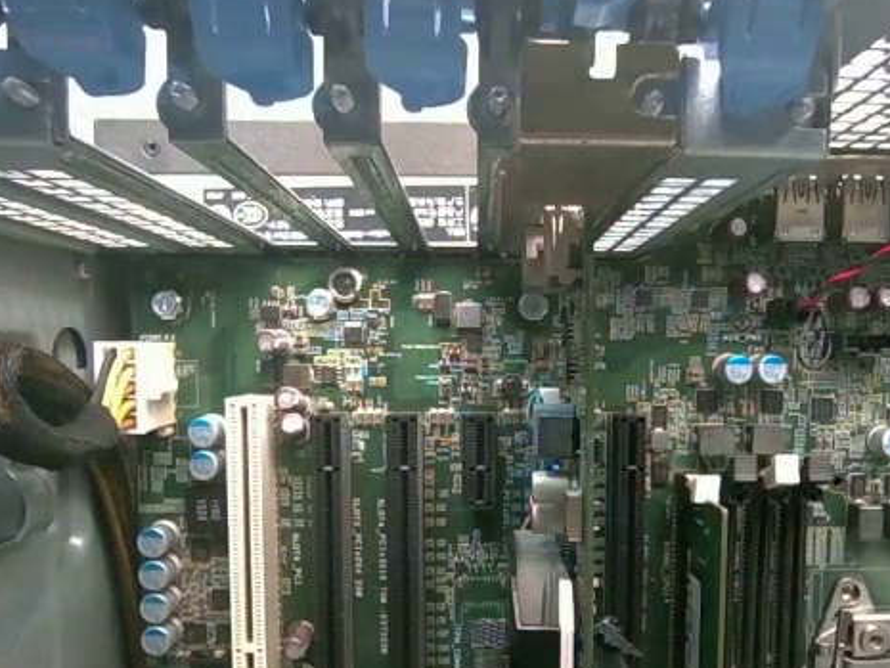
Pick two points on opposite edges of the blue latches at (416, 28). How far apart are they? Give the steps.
Actual span ≈ 1.1 cm
Edge pixels: (364, 28), (462, 28)
Span in pixels = 462 − 364 = 98 px
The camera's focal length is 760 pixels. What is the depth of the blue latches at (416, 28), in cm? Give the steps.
Distance from the camera = focal length × actual span / span in pixels = 760 × 1.1 / 98 = 8.5 cm
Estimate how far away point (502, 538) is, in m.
0.213
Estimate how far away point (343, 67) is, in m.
0.093
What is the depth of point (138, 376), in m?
0.185
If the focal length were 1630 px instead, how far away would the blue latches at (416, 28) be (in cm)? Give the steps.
Distance from the camera = focal length × actual span / span in pixels = 1630 × 1.1 / 98 = 18.3 cm
